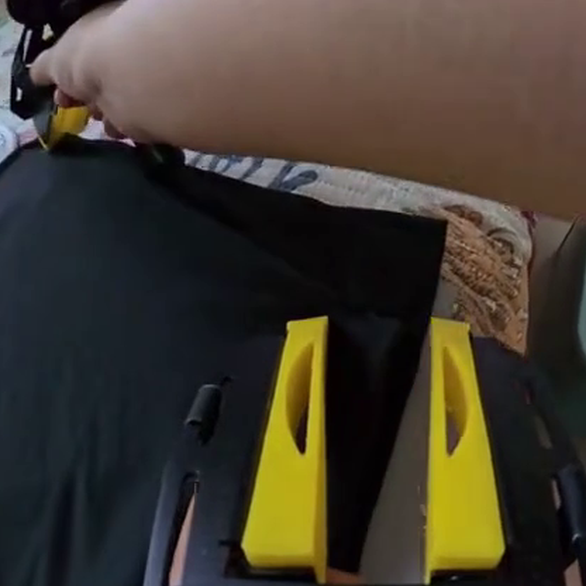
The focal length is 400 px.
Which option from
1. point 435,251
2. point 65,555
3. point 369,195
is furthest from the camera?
point 369,195

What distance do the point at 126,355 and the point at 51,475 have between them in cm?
8.3

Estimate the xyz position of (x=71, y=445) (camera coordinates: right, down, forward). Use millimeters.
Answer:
(-130, 83, 201)

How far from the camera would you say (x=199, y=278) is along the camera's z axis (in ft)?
0.801

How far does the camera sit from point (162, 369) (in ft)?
0.714

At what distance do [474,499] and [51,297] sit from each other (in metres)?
0.273

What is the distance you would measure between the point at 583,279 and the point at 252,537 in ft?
2.082

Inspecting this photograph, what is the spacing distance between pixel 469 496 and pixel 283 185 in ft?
0.978

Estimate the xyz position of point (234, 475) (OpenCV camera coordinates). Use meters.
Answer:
(-0.013, 0.036, 0.076)

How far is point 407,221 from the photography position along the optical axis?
0.911 feet

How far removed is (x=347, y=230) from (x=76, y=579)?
0.889ft

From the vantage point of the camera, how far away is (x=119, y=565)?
0.169 metres

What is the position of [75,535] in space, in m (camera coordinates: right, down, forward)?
(-0.126, 0.127, 0.178)

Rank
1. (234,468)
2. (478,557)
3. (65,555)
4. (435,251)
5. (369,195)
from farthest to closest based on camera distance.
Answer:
1. (369,195)
2. (435,251)
3. (65,555)
4. (234,468)
5. (478,557)

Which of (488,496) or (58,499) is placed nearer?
(488,496)

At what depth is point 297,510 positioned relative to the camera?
0.220 feet

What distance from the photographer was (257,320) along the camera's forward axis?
0.740ft

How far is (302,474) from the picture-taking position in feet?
0.241

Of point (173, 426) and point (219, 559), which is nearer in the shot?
point (219, 559)

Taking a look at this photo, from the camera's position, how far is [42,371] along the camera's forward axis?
223mm

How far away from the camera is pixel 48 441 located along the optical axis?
0.664ft

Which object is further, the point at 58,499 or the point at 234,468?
the point at 58,499

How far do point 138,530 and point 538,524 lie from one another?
0.192 meters
